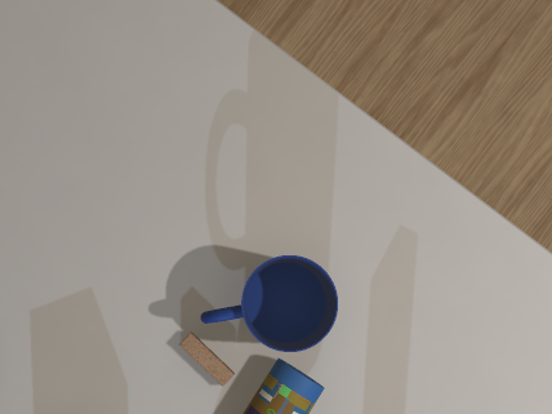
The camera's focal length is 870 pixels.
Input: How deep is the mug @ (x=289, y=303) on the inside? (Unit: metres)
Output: 0.076 m
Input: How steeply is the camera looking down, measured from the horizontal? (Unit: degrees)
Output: 84°
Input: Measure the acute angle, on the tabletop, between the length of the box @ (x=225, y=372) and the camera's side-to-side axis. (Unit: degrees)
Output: 43°
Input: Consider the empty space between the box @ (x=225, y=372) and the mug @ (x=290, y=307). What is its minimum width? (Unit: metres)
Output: 0.023 m
